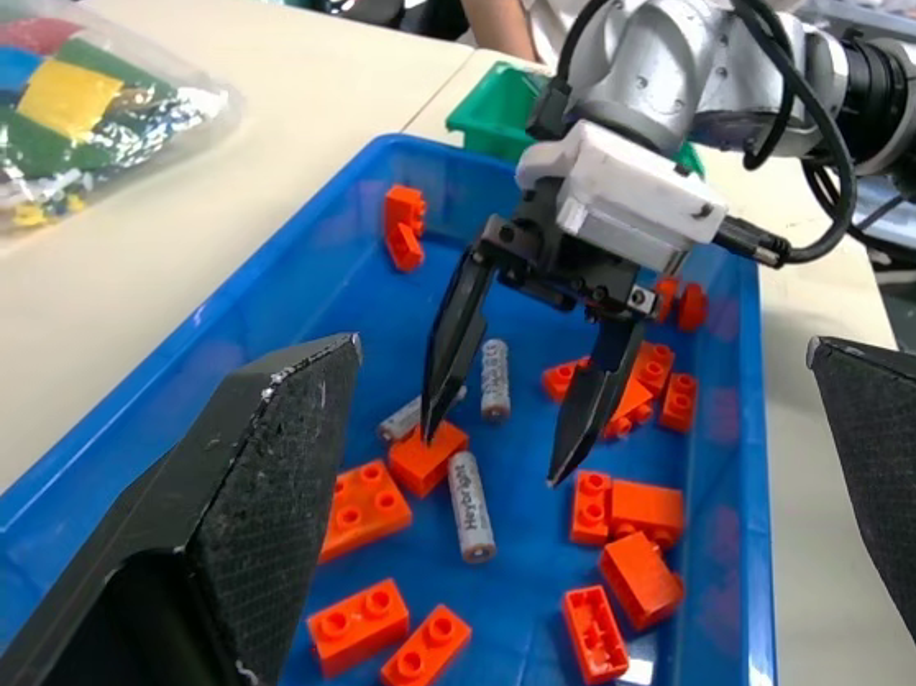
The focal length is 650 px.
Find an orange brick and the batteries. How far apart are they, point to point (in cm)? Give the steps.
Orange brick: pixel (427, 457), depth ≈ 26.8 cm
Batteries: pixel (471, 504), depth ≈ 25.6 cm
Offset in the image plane ≈ 2.5 cm
Depth offset = 26.8 - 25.6 = 1.2 cm
Straight-line distance = sqrt(offset in the image plane^2 + depth offset^2) = sqrt(2.5^2 + 1.2^2) = 2.8 cm
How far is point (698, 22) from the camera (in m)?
0.252
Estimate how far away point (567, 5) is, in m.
0.877
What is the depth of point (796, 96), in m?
0.267
